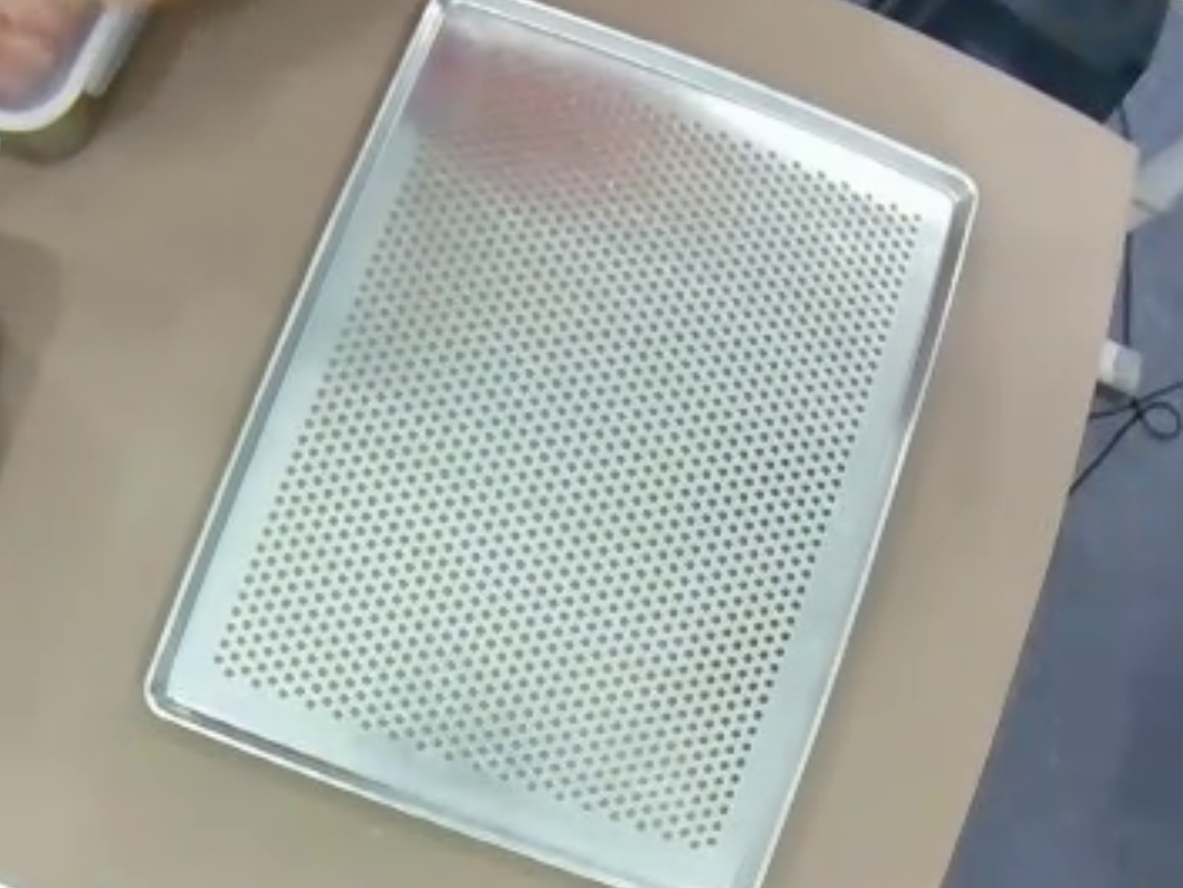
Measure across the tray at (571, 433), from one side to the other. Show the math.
Actual size ~ 31.0 cm
Opposite edges: (282, 337), (873, 555)
Size in pixels = sqrt((873 - 282)**2 + (555 - 337)**2) = 630 px
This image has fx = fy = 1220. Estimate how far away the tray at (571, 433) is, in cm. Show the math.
Depth = focal length * actual size / size in pixels = 1220 * 31.0 / 630 = 60.0 cm
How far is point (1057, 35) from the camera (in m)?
1.099
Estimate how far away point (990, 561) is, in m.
0.584
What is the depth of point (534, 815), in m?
0.567
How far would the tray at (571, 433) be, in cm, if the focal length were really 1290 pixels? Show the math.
Depth = focal length * actual size / size in pixels = 1290 * 31.0 / 630 = 63.5 cm
